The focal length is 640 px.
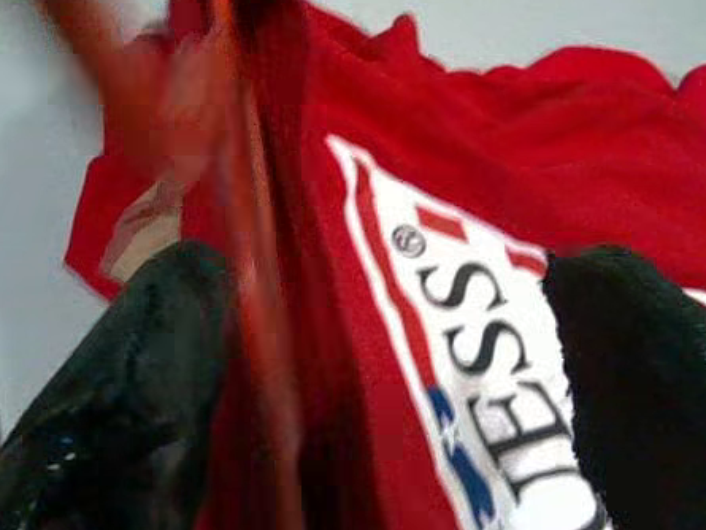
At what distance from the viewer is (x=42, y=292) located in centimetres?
22.6

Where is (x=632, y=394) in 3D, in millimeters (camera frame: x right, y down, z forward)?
(33, 15, 77)

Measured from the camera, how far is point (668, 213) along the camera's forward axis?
32.3 centimetres

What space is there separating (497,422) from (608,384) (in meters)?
0.149

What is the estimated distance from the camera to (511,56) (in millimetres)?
416

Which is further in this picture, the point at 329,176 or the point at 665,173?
the point at 665,173

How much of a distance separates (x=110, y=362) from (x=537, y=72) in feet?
1.296

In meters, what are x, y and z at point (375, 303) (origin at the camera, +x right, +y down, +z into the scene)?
(0.008, 0.014, 0.235)

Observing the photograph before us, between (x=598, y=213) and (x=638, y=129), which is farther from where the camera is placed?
(x=638, y=129)

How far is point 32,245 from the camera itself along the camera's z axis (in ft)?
0.765

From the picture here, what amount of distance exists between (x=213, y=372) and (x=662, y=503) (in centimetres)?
5.5

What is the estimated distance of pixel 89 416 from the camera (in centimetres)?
6.1

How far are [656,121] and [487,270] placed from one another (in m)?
0.166

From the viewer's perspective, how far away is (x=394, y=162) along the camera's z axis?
0.904 feet

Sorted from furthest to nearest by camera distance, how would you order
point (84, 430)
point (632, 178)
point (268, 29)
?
point (632, 178) → point (268, 29) → point (84, 430)

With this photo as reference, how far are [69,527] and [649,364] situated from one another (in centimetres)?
6.2

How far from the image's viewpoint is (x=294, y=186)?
0.135 meters

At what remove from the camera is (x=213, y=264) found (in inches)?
3.62

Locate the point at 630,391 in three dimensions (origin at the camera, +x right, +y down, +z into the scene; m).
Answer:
(0.033, 0.015, 0.077)

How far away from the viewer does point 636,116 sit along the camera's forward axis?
0.345 metres

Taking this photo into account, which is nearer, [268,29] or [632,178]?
[268,29]

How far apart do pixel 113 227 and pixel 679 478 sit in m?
0.214

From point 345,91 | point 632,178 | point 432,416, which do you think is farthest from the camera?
point 632,178
